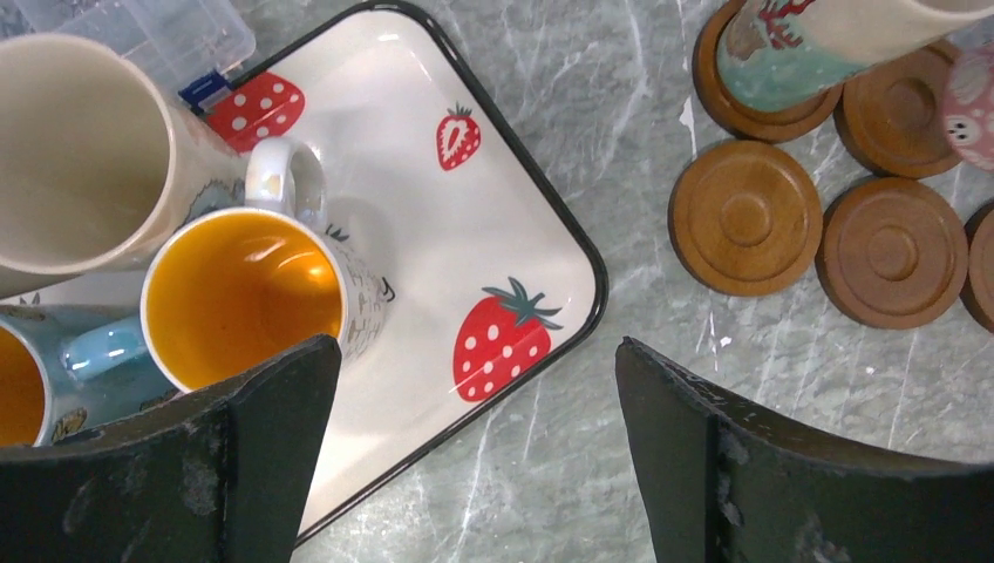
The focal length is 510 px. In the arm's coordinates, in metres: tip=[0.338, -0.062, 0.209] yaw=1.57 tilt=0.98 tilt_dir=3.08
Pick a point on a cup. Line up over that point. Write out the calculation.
Cup: at (53, 405)
Where the gripper would land: (461, 336)
Gap right in the image ≈ -0.176 m
Gap up in the image ≈ -0.030 m
Image right, in the arm's axes = (cos(yaw), sin(yaw)) = (cos(1.57), sin(1.57)) = (0.001, 1.000)
Image up, in the arm's axes = (-sin(yaw), cos(yaw)) = (-1.000, 0.001)
Move = gap right × image right + gap up × image up = -0.176 × (0.001, 1.000) + (-0.030) × (-1.000, 0.001) = (0.030, -0.176) m
Goal = tip + move = (0.338, -0.062) + (0.030, -0.176) = (0.368, -0.238) m
Distance to move = √(0.030² + (-0.176)²) = 0.179 m
Lined up before moving (within 0.02 m)? 0.179 ≥ 0.02, so no
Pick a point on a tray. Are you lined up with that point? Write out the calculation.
Tray: at (454, 217)
Where the gripper would land: (461, 336)
Gap right in the image ≈ -0.006 m
Gap up in the image ≈ 0.080 m
Image right, in the arm's axes = (cos(yaw), sin(yaw)) = (cos(1.57), sin(1.57)) = (0.001, 1.000)
Image up, in the arm's axes = (-sin(yaw), cos(yaw)) = (-1.000, 0.001)
Move = gap right × image right + gap up × image up = -0.006 × (0.001, 1.000) + 0.080 × (-1.000, 0.001) = (-0.080, -0.006) m
Goal = tip + move = (0.338, -0.062) + (-0.080, -0.006) = (0.258, -0.068) m
Distance to move = √((-0.080)² + (-0.006)²) = 0.080 m
Lined up (within 0.02 m)? 0.080 ≥ 0.02, so no
